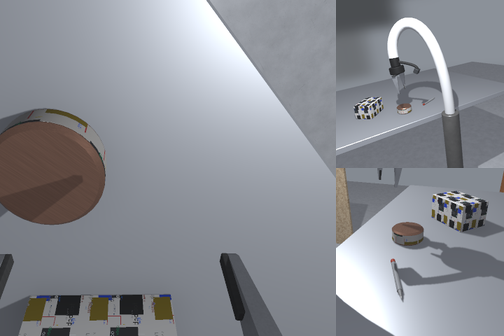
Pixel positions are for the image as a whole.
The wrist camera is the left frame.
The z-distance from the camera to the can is 22.7 cm.
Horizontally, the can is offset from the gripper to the left.
